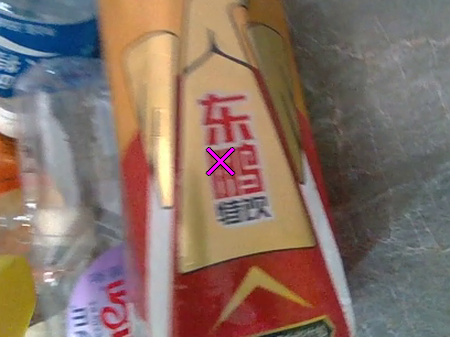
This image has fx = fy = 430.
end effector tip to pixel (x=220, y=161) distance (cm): 3
